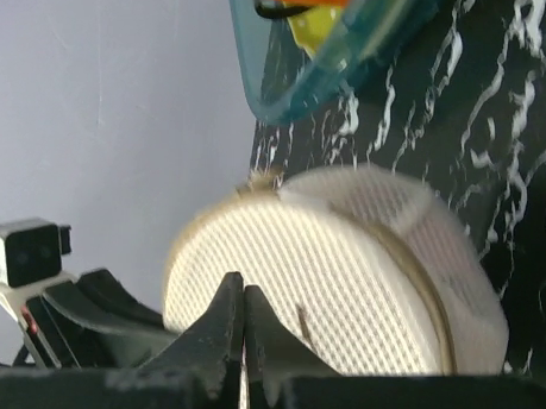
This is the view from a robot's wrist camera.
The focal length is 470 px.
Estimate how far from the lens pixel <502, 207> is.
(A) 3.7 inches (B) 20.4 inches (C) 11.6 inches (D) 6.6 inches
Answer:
(C)
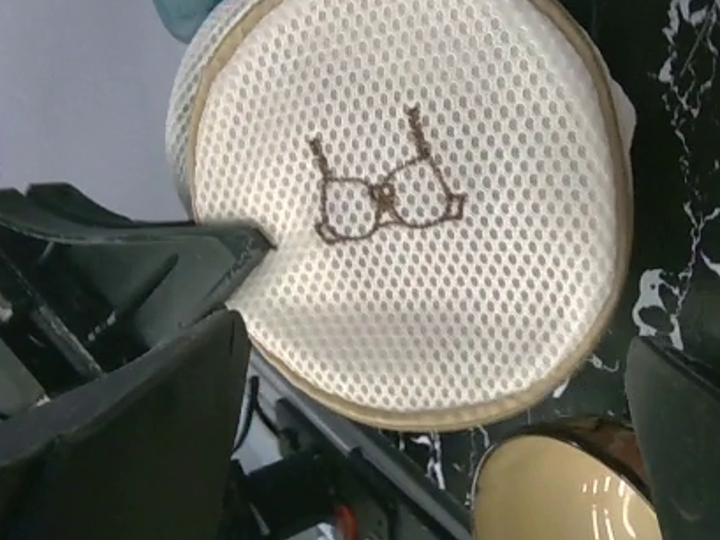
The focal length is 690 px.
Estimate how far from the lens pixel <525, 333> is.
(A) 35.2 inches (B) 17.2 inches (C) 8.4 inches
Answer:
(C)
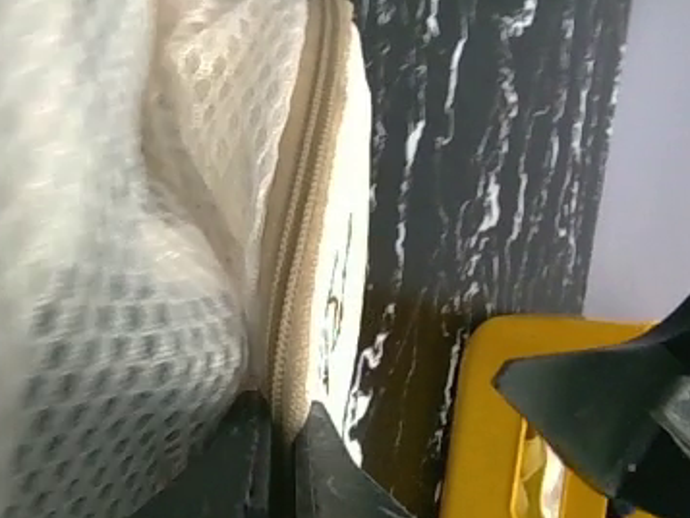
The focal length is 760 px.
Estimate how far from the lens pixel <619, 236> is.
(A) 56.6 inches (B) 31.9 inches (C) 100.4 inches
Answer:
(B)
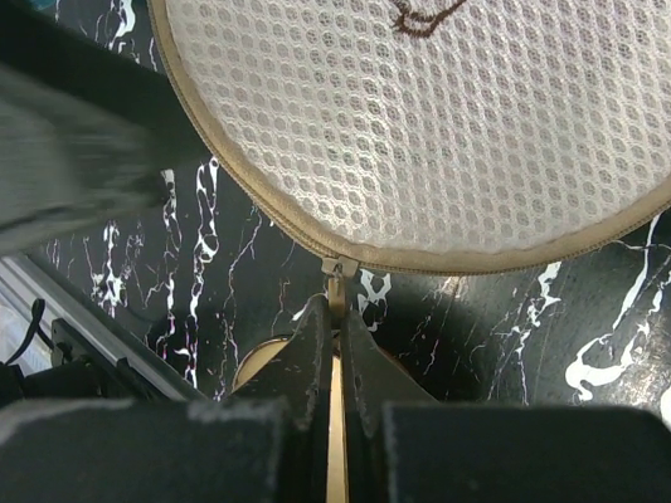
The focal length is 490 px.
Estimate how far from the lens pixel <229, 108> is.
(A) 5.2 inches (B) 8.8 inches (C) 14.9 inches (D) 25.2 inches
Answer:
(A)
